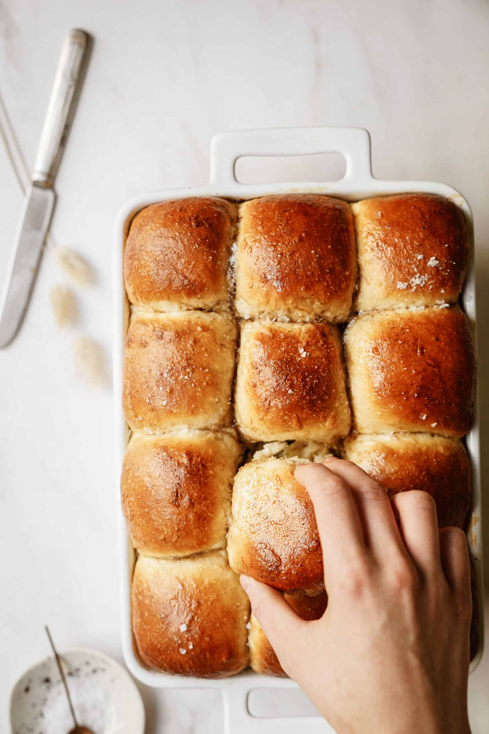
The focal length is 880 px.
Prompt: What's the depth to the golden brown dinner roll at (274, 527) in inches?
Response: About 19.4 in.

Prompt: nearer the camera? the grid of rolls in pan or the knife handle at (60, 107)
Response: The grid of rolls in pan is nearer the lens.

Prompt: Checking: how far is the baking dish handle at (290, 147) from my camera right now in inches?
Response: Approximately 21.8 in.

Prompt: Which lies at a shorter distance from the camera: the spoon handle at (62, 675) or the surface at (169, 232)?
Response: The surface at (169, 232), it seems.

